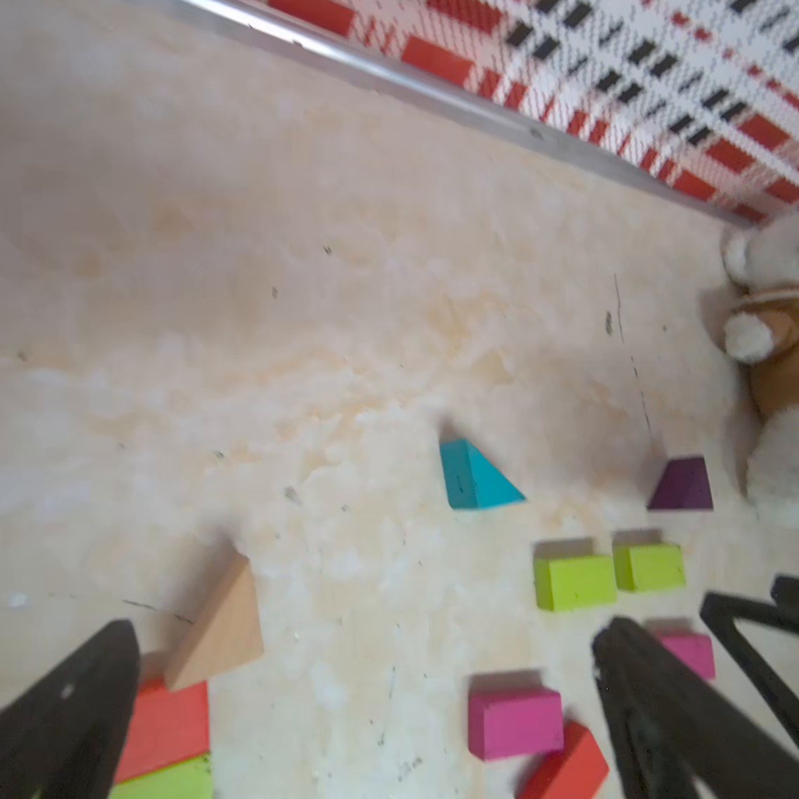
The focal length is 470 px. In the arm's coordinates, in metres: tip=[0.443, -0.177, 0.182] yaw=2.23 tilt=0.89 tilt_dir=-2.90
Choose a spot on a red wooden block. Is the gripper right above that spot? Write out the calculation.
Red wooden block: pixel (170, 721)
Where the gripper would land: (233, 592)
Gap right in the image ≈ -0.020 m
Gap up in the image ≈ -0.049 m
Image right, in the arm's axes = (cos(yaw), sin(yaw)) = (cos(2.23), sin(2.23)) = (-0.612, 0.790)
Image up, in the arm's axes = (-sin(yaw), cos(yaw)) = (-0.790, -0.612)
Move = gap right · image right + gap up · image up = -0.020 · (-0.612, 0.790) + (-0.049) · (-0.790, -0.612) = (0.051, 0.014) m
Goal = tip + move = (0.443, -0.177) + (0.051, 0.014) = (0.494, -0.163) m
Length of the move = √(0.051² + 0.014²) = 0.053 m
Lined up (within 0.02 m)? 0.053 ≥ 0.02, so no
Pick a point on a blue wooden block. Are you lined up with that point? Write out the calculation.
Blue wooden block: pixel (479, 486)
Where the gripper would land: (233, 592)
Gap right in the image ≈ 0.139 m
Gap up in the image ≈ 0.049 m
Image right, in the arm's axes = (cos(yaw), sin(yaw)) = (cos(2.23), sin(2.23)) = (-0.612, 0.790)
Image up, in the arm's axes = (-sin(yaw), cos(yaw)) = (-0.790, -0.612)
Move = gap right · image right + gap up · image up = 0.139 · (-0.612, 0.790) + 0.049 · (-0.790, -0.612) = (-0.124, 0.080) m
Goal = tip + move = (0.443, -0.177) + (-0.124, 0.080) = (0.319, -0.097) m
Length of the move = √((-0.124)² + 0.080²) = 0.148 m
Lined up (within 0.02 m)? 0.148 ≥ 0.02, so no
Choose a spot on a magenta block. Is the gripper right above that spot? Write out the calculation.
Magenta block: pixel (516, 724)
Where the gripper would land: (233, 592)
Gap right in the image ≈ 0.170 m
Gap up in the image ≈ -0.074 m
Image right, in the arm's axes = (cos(yaw), sin(yaw)) = (cos(2.23), sin(2.23)) = (-0.612, 0.790)
Image up, in the arm's axes = (-sin(yaw), cos(yaw)) = (-0.790, -0.612)
Move = gap right · image right + gap up · image up = 0.170 · (-0.612, 0.790) + (-0.074) · (-0.790, -0.612) = (-0.046, 0.180) m
Goal = tip + move = (0.443, -0.177) + (-0.046, 0.180) = (0.397, 0.003) m
Length of the move = √((-0.046)² + 0.180²) = 0.186 m
Lined up (within 0.02 m)? 0.186 ≥ 0.02, so no
